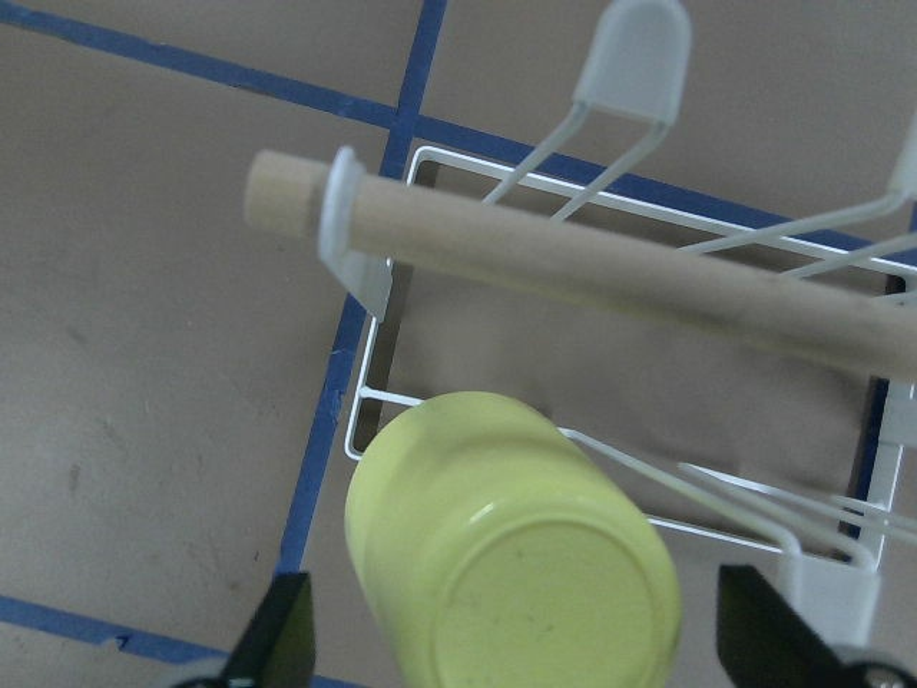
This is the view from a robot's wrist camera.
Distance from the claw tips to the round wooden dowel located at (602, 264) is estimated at 87 millimetres.
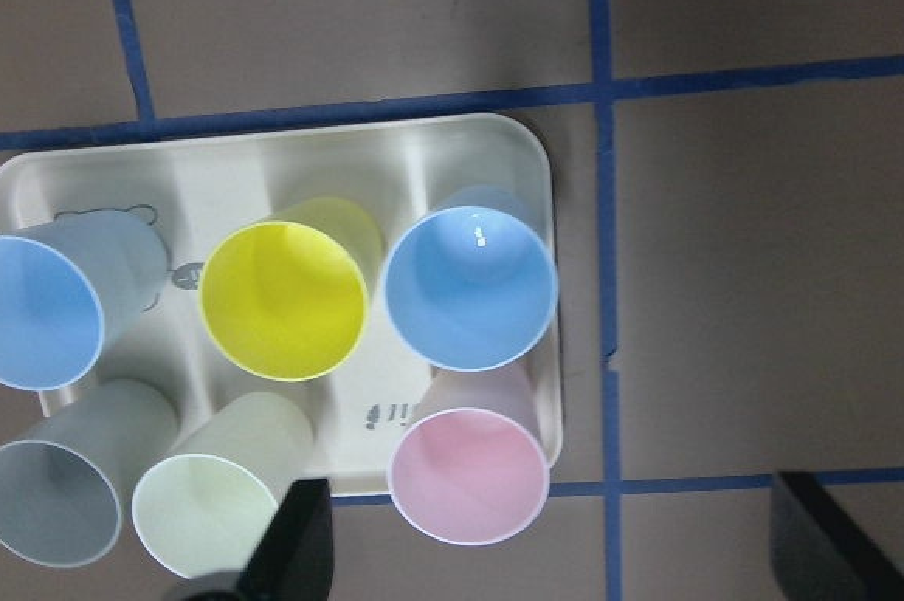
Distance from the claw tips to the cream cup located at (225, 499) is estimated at 267 millimetres.
